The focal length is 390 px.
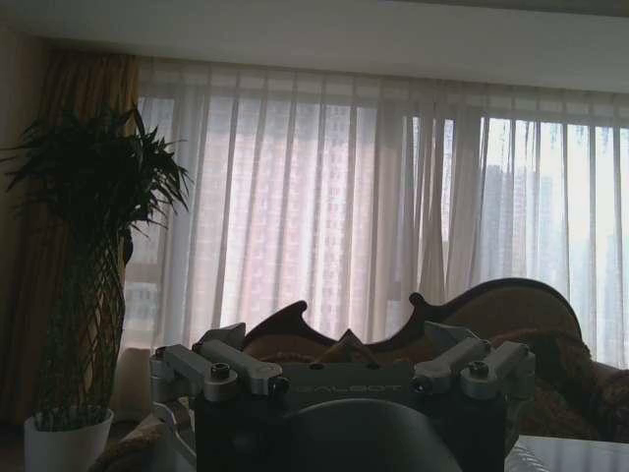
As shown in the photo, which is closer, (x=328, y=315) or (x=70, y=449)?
(x=70, y=449)

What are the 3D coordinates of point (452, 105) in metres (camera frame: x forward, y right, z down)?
(2.584, 0.910, -0.905)

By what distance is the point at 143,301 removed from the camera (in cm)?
244.7

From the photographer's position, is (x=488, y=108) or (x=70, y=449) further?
(x=488, y=108)

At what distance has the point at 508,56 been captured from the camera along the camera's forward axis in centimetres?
206.8

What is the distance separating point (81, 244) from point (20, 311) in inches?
37.27

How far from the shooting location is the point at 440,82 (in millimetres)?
2584

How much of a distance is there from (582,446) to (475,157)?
2249 millimetres

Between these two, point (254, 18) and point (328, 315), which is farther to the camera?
point (328, 315)

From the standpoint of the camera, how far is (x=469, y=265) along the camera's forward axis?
98.33 inches

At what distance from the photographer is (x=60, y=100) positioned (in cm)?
235.6

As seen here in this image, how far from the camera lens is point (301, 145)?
99.35 inches

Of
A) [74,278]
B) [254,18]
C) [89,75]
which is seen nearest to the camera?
[74,278]

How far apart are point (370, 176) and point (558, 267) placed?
1.361m

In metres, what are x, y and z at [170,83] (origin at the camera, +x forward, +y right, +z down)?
(2.550, -0.967, -1.044)

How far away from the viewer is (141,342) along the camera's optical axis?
7.967 feet

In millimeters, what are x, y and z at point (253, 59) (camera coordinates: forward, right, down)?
(2329, -384, -1095)

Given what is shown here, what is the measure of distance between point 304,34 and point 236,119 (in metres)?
0.743

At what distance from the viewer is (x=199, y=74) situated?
2547mm

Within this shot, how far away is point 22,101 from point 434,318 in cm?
257.6

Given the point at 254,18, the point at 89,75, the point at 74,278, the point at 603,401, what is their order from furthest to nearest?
the point at 89,75 > the point at 254,18 > the point at 74,278 > the point at 603,401

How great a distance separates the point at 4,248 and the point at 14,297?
0.989ft

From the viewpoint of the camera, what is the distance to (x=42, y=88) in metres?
2.356
